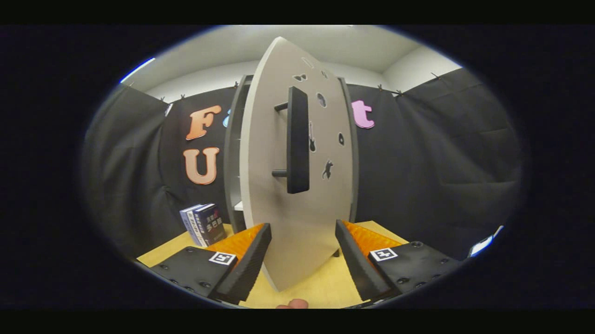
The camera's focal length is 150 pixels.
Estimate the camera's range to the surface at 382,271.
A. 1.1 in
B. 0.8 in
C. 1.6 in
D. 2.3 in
D.

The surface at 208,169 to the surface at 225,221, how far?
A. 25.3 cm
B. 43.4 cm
B.

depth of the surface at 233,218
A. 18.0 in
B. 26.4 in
A.

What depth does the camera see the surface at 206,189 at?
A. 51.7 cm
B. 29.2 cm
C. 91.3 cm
C.

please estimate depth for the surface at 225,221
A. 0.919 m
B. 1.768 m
A.

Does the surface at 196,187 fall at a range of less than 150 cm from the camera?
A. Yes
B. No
A.

